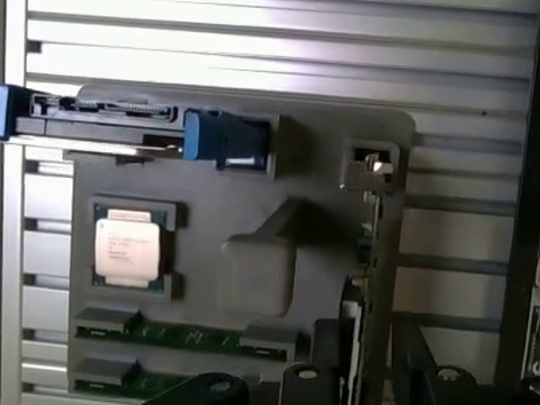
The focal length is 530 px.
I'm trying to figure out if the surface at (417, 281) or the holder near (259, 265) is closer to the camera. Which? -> The holder near (259, 265).
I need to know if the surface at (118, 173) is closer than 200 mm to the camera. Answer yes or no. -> No.
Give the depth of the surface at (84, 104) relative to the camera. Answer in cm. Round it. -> ~20 cm.
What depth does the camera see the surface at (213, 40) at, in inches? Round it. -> ~14 in.
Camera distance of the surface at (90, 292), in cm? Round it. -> ~35 cm.
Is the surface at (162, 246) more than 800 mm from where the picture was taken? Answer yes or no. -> No.
